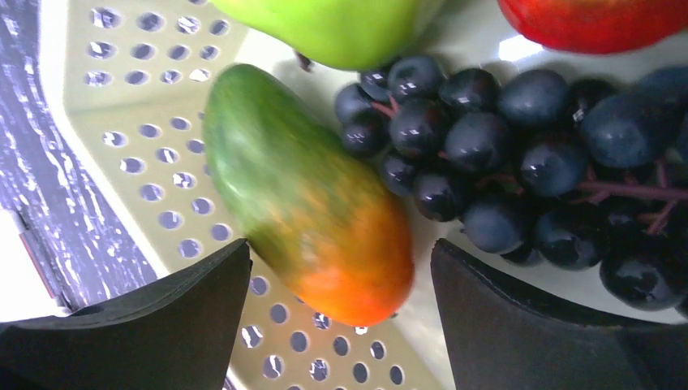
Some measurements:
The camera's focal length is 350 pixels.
**Question:** The green fruit near <319, 214> width? Roughly is fine.
**Answer:** Around 53 mm, I'd say.

**Question:** Report the longest visible dimension of the green fruit near <319, 214>. Roughly is fine.
**Answer:** Maybe 109 mm.

**Question:** What's the depth of the red fruit near <579, 26> in this frame? Roughly is fine.
**Answer:** Depth: 75 mm.

